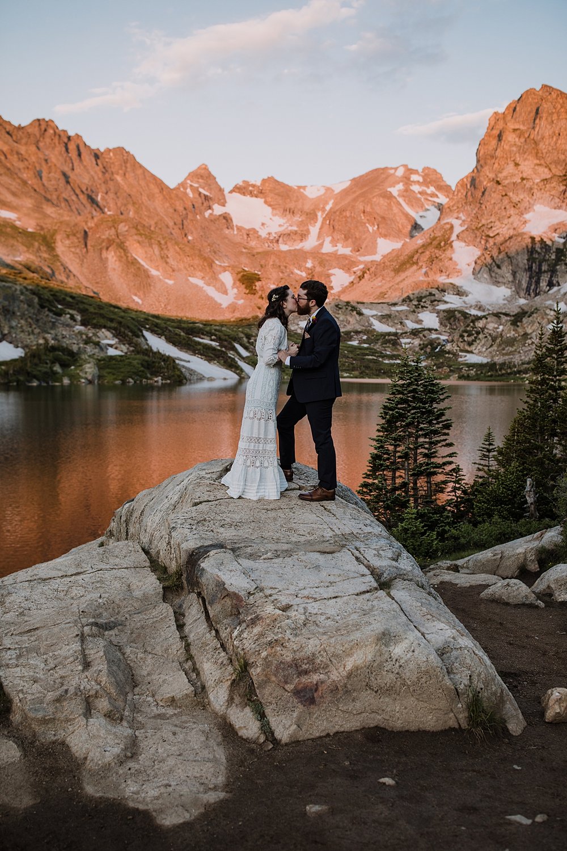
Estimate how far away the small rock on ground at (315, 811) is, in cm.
509.4
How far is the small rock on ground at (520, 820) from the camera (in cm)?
496.5
